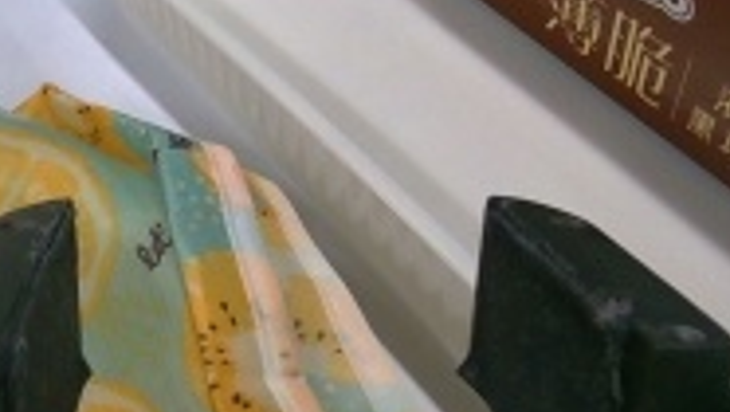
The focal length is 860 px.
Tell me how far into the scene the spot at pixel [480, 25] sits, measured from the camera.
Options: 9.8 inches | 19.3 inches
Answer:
9.8 inches
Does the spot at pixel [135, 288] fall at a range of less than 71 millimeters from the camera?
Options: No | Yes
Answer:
No
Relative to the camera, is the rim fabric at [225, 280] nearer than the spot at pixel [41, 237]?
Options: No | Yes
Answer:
No
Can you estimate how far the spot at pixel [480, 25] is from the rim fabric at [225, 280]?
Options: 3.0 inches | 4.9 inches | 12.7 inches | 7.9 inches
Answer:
4.9 inches
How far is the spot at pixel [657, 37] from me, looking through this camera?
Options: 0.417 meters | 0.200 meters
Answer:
0.200 meters
